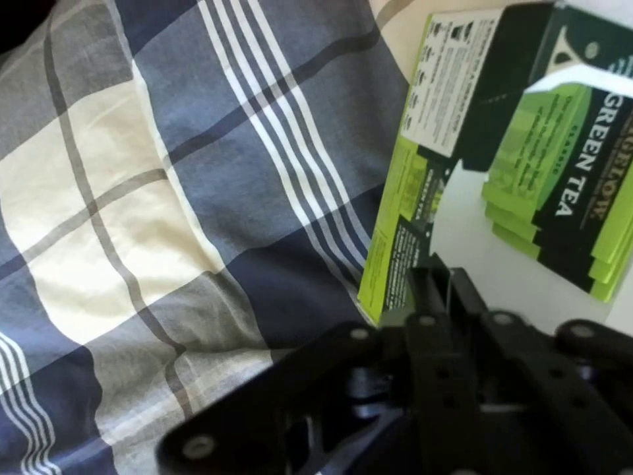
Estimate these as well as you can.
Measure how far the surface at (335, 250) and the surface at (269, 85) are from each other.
Approx. 0.104 metres.
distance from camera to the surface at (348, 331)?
Approx. 0.120 metres.
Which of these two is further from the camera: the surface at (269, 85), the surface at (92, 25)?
The surface at (92, 25).
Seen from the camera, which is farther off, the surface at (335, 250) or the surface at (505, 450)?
The surface at (335, 250).
